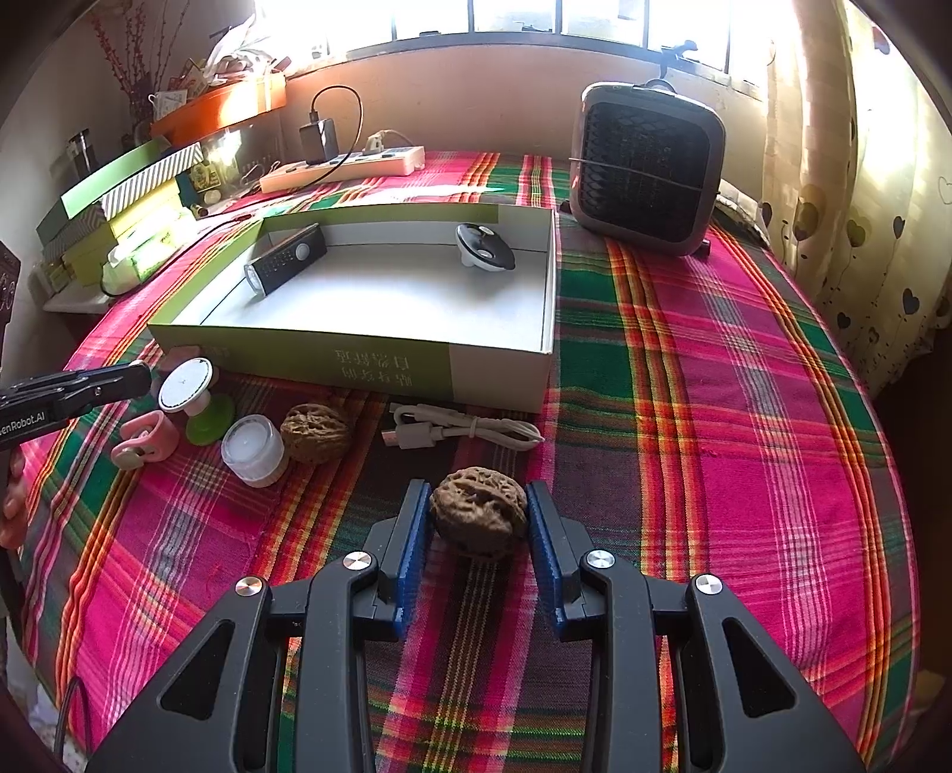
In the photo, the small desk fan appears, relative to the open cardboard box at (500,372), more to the right.
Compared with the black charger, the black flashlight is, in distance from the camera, closer.
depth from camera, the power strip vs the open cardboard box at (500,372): farther
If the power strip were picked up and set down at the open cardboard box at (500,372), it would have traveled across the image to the right.
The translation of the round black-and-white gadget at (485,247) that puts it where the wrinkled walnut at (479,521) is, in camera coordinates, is 0.6 cm left, 13.0 cm down and 11.4 cm back.
